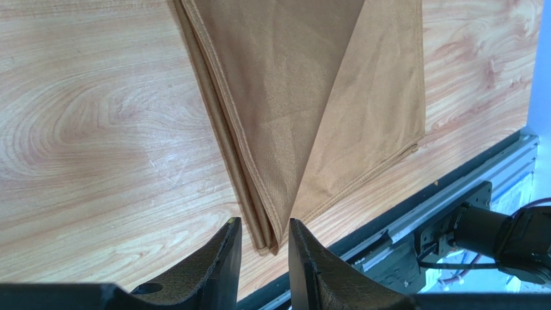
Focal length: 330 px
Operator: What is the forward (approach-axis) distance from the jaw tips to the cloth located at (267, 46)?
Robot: The cloth located at (267, 46) is 153 mm ahead.
